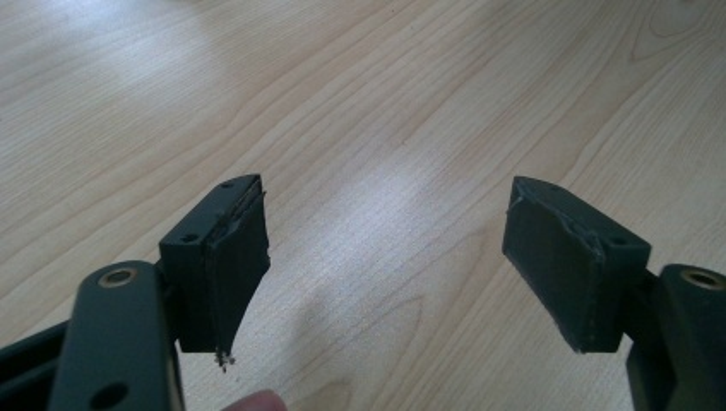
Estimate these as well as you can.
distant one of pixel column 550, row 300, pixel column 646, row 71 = pixel column 646, row 71
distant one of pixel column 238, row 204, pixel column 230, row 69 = pixel column 230, row 69
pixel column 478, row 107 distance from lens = 18.7cm
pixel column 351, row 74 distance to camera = 19.7cm
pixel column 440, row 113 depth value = 18.4cm
